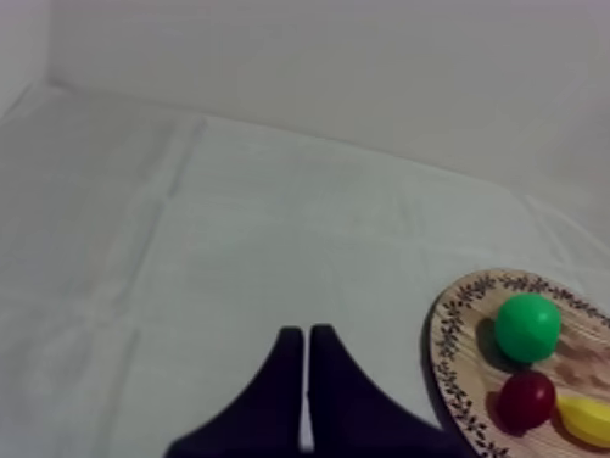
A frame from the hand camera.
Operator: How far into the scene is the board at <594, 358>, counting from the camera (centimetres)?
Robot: 44.4 cm
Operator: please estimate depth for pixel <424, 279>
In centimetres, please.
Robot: 48.1 cm
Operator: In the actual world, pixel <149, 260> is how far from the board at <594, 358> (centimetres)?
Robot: 48.1 cm
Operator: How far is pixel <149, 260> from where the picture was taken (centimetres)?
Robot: 39.6 cm
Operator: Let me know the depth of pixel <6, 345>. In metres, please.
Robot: 0.281 m
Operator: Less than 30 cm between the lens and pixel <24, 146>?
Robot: No
